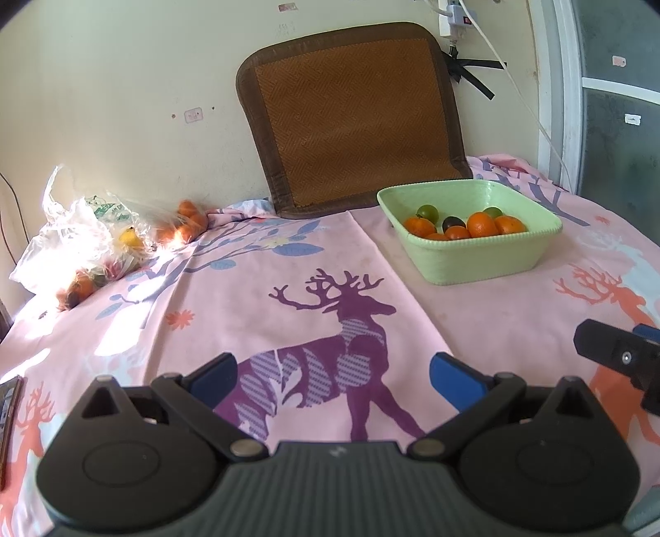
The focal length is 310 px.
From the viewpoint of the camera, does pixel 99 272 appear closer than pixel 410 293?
No

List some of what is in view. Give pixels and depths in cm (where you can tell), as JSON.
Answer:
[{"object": "brown woven mat", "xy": [354, 120], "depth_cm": 47.8}, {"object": "clear plastic bag", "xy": [90, 231]}, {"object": "pale green basket", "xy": [478, 257], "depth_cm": 23.8}]

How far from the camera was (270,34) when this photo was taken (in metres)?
0.383

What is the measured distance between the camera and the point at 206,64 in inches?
15.35

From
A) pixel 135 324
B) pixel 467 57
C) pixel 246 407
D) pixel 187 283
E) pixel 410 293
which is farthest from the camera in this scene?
pixel 467 57

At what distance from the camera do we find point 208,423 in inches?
2.56

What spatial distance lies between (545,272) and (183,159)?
573mm

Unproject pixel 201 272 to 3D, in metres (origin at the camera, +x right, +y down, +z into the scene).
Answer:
(-0.167, -0.014, 0.352)

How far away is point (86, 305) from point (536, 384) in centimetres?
52.3

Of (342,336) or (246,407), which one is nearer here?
(246,407)

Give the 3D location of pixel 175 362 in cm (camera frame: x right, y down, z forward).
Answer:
(-13.6, 6.5, 22.6)

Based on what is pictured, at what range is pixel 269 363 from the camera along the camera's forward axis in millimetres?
215

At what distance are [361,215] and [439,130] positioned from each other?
0.830ft

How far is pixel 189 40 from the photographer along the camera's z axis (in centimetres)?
35.6

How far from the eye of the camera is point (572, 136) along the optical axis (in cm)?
45.6

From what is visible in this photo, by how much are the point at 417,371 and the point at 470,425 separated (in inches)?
5.35

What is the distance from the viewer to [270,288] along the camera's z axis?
302 millimetres

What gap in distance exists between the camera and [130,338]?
25.9cm
